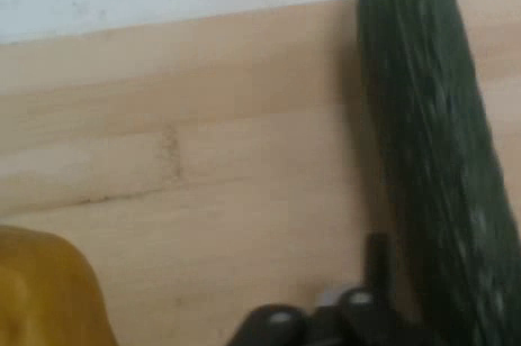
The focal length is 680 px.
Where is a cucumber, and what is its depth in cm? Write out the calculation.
Position in the image: (439, 160)
Edge pixels: (382, 167), (492, 138)
Apparent size = sqrt((492 - 382)^2 + (167 - 138)^2) = 114 px
Real size: about 3.7 cm
Distance = focal length * real size / apparent size = 680 * 3.7 / 114 = 22.1 cm
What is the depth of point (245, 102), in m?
0.269
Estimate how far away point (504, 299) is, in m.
0.197
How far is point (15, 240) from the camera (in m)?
0.206
